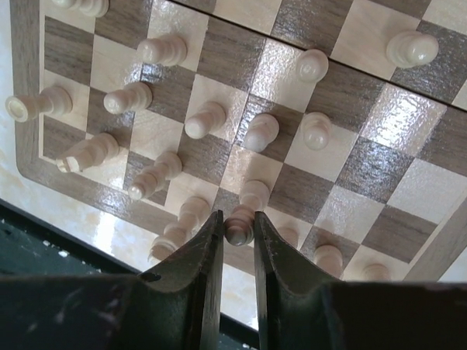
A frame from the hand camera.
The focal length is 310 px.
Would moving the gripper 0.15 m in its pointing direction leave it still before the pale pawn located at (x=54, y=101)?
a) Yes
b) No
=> b
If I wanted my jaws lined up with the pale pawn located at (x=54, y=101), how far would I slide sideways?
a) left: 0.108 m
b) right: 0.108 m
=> a
